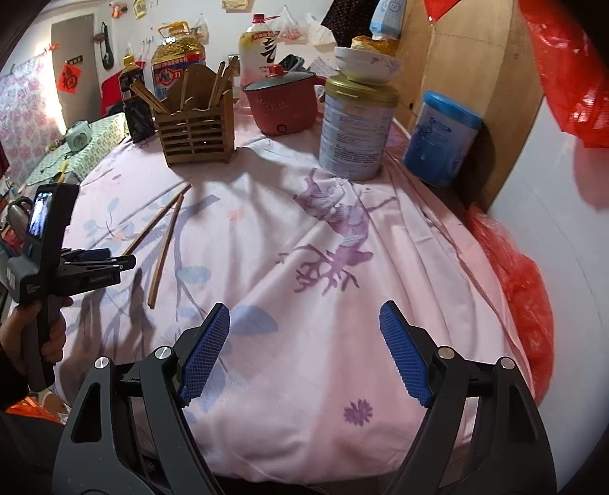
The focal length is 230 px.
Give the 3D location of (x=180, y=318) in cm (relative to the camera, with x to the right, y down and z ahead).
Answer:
(-13.8, 8.2, 22.3)

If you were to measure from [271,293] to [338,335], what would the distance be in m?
0.09

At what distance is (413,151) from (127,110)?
2.411 feet

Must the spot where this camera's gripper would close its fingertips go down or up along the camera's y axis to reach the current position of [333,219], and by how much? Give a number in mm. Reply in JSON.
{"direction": "up", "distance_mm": 72}

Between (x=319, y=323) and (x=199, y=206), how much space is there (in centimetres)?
25.3

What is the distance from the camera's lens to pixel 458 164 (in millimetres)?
372

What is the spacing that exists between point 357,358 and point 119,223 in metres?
0.41

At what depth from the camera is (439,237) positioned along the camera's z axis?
31.4cm

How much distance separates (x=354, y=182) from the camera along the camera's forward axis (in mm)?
406

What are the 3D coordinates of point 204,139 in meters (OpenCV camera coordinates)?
(-0.190, -0.197, 0.380)

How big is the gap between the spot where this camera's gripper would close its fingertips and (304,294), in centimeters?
13.1

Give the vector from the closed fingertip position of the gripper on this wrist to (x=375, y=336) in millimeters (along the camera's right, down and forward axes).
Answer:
(72, 59, 94)

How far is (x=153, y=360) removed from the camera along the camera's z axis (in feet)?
0.22

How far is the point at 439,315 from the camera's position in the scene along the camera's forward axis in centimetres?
23.3

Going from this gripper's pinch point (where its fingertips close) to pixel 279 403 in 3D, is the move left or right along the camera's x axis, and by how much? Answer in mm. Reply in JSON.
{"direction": "left", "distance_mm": 24}

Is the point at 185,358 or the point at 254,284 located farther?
the point at 254,284

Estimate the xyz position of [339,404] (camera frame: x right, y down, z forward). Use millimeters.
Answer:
(31, 145, 175)

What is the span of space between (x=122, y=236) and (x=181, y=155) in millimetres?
204

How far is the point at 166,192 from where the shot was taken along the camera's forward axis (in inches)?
14.19

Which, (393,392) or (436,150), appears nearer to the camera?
(393,392)

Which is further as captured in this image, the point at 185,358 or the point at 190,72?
the point at 190,72

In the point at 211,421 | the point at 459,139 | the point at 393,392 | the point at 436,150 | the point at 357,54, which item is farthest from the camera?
the point at 436,150

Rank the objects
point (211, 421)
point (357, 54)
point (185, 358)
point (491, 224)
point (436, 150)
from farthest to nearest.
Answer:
point (436, 150) → point (491, 224) → point (357, 54) → point (211, 421) → point (185, 358)

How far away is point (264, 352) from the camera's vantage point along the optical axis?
8.28 inches

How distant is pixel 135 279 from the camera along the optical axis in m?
0.25

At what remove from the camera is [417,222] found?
33.1 cm

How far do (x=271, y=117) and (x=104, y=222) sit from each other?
401 millimetres
